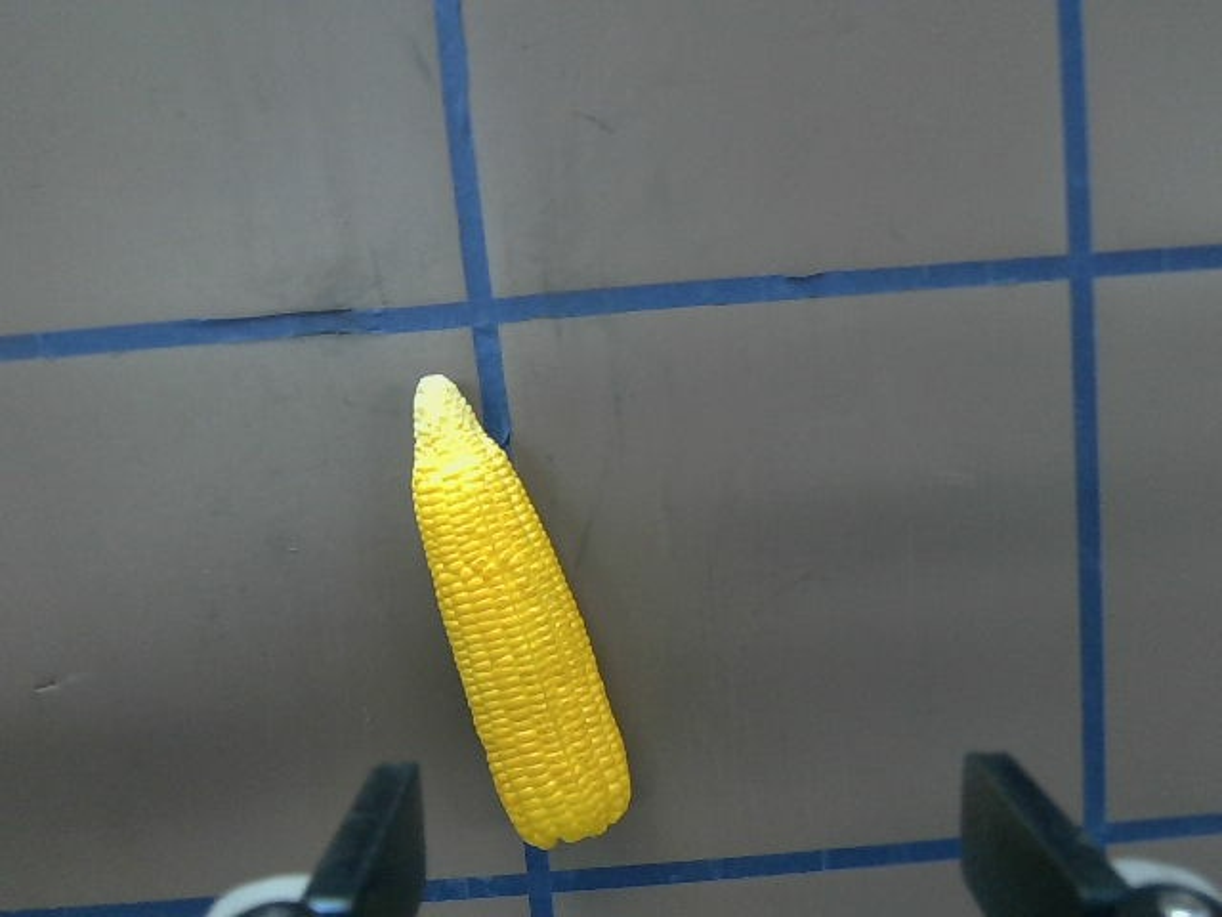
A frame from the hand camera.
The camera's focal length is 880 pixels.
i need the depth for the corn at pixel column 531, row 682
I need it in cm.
It's about 32.0 centimeters away.
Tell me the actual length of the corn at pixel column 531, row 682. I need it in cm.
About 18.1 centimeters.
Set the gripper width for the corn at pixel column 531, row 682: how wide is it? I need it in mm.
Around 47 millimeters, I'd say.
